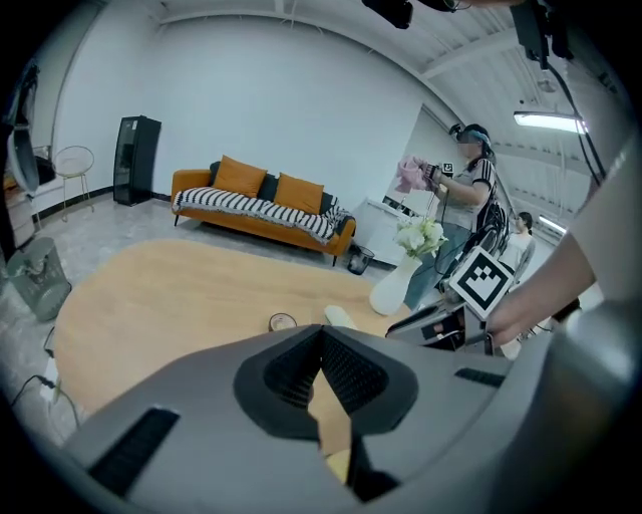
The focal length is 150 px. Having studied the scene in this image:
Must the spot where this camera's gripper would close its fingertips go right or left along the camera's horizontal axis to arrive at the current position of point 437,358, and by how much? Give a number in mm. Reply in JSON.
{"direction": "right", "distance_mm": 45}

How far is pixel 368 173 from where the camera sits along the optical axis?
1.813 m

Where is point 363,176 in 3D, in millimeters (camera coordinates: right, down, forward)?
(566, -1018, 1820)

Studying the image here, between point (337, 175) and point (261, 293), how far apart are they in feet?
5.955

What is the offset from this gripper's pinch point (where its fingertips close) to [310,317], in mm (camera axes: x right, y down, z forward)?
(-31, 99, 234)

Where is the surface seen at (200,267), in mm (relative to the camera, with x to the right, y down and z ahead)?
(-316, 36, 337)

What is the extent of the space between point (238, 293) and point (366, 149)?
82.91 inches

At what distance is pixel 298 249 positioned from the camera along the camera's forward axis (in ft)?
5.443

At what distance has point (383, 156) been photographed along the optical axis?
173.3 centimetres

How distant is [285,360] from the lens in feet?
0.213

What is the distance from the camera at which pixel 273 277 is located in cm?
42.2

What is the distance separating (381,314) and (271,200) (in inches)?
63.78

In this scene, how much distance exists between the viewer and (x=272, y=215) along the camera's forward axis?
121.8cm

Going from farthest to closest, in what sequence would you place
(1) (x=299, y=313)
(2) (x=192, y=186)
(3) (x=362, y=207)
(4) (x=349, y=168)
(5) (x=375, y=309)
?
(3) (x=362, y=207), (4) (x=349, y=168), (2) (x=192, y=186), (5) (x=375, y=309), (1) (x=299, y=313)

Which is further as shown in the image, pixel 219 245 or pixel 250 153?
pixel 250 153

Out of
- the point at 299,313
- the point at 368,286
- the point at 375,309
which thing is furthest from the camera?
the point at 368,286

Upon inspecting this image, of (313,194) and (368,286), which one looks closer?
(368,286)

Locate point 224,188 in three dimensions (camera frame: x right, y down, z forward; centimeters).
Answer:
(-101.3, -69.2, 137.1)

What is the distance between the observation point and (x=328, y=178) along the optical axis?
1762mm

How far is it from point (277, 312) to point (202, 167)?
6.818ft

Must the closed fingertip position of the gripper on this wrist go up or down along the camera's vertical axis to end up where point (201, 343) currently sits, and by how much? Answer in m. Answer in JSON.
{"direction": "down", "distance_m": 0.100}

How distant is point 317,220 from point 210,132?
1667 mm

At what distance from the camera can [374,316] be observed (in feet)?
1.395

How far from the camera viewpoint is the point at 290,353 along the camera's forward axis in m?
0.069

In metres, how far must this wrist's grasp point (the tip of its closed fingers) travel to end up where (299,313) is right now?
0.257

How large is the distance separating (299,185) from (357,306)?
1491mm

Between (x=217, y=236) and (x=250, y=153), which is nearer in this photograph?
(x=217, y=236)
